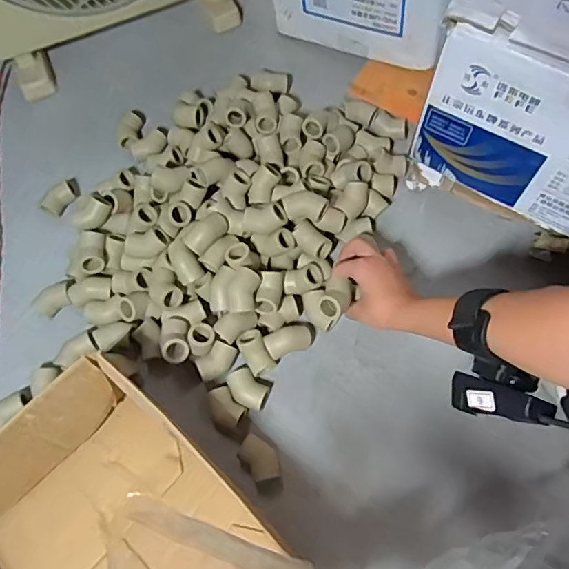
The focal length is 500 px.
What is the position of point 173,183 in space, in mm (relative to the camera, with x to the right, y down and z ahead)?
(-128, -117, 579)

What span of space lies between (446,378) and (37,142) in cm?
58.7

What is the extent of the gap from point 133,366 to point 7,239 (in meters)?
0.244

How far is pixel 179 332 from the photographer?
0.530 meters

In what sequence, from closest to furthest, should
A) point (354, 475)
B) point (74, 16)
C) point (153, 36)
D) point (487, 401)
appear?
1. point (487, 401)
2. point (354, 475)
3. point (74, 16)
4. point (153, 36)

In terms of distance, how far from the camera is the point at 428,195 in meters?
0.627

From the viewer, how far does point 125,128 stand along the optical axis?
0.650 metres

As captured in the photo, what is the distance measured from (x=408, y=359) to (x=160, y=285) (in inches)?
11.25

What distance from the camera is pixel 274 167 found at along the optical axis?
0.595m

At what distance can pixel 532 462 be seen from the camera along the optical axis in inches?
20.11

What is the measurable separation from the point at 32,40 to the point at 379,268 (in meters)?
0.545

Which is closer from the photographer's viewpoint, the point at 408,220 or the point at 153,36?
the point at 408,220

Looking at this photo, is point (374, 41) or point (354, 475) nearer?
point (354, 475)

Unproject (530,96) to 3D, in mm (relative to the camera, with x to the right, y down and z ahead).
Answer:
(219, -167, 446)

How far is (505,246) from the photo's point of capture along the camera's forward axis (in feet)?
2.026

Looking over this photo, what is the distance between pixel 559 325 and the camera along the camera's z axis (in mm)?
301

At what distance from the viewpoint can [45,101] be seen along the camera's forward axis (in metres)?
0.678

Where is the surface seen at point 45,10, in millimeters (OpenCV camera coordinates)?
(-297, -340, 622)

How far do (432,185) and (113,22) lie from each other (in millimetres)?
483

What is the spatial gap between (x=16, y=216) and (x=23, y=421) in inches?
12.31

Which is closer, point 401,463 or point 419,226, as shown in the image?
point 401,463

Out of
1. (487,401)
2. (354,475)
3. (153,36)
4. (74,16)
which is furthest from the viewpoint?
(153,36)

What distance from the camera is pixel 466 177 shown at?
0.570 metres
